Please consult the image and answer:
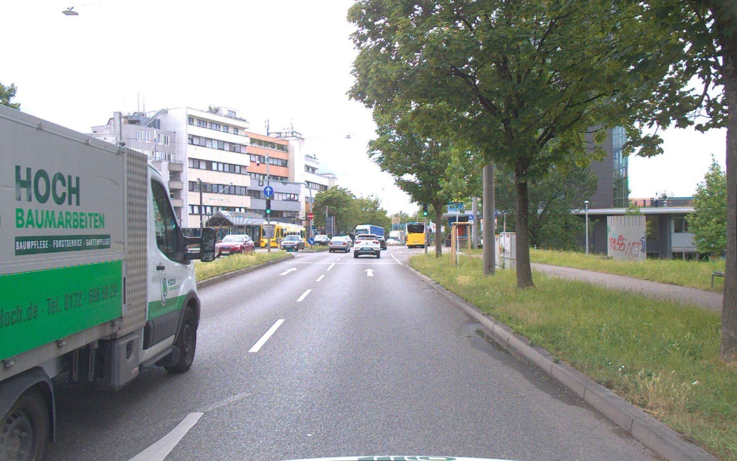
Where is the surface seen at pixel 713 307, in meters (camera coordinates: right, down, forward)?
(6.31, 1.44, 11.55)

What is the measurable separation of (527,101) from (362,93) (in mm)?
4200

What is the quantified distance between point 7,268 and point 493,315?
28.0 feet

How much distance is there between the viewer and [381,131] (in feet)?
105

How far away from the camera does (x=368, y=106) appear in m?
15.4

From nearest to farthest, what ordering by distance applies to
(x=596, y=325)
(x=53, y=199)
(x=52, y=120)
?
(x=53, y=199), (x=52, y=120), (x=596, y=325)

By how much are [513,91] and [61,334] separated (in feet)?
36.9

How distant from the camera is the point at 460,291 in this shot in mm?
14428

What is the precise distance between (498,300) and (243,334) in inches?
197

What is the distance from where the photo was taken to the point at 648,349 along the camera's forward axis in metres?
6.68

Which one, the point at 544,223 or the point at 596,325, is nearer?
the point at 596,325

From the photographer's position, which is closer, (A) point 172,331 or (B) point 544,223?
(A) point 172,331

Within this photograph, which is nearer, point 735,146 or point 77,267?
point 77,267

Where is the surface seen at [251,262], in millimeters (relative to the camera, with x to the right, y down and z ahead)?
(-5200, 1449, 26148)

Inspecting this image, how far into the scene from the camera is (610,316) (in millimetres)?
9331

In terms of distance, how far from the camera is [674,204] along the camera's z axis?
63397mm

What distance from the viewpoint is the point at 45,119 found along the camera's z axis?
153 inches

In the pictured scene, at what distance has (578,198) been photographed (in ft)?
172

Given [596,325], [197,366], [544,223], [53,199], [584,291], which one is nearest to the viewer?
[53,199]

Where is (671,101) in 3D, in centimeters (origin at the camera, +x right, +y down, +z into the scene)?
(383, -154, 797)

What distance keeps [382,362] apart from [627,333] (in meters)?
2.99

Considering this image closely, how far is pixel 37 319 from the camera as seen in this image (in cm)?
331

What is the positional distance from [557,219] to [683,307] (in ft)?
138
